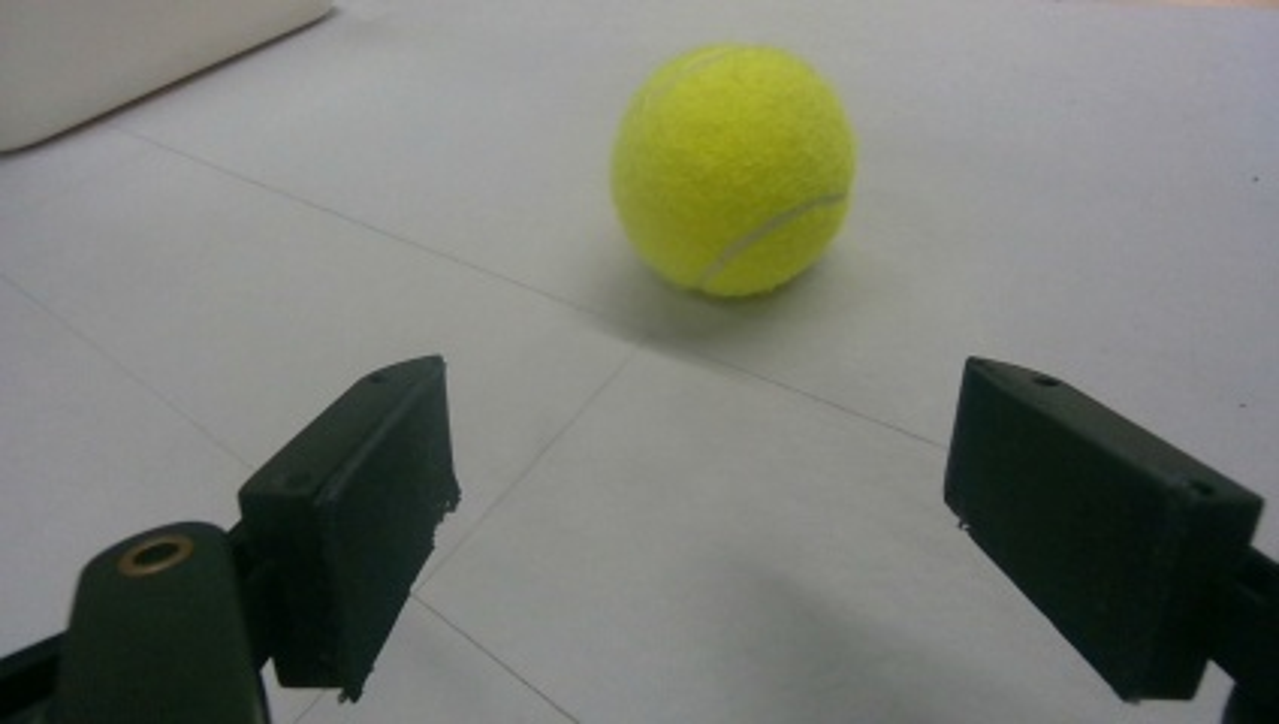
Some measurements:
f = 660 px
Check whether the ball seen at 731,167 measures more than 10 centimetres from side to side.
No.
